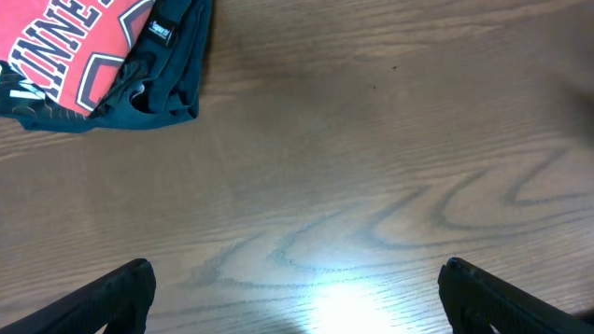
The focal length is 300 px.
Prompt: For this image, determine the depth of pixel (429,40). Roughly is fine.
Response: 41 centimetres

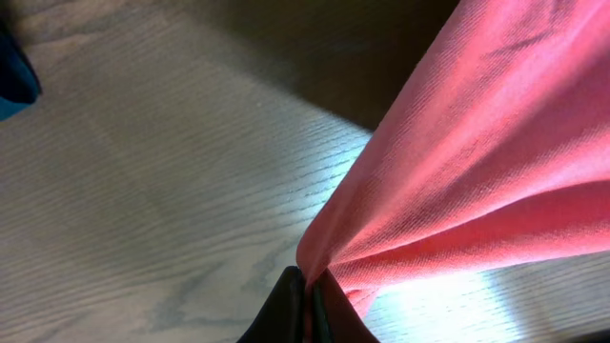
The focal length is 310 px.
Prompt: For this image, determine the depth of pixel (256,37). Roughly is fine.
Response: 19 centimetres

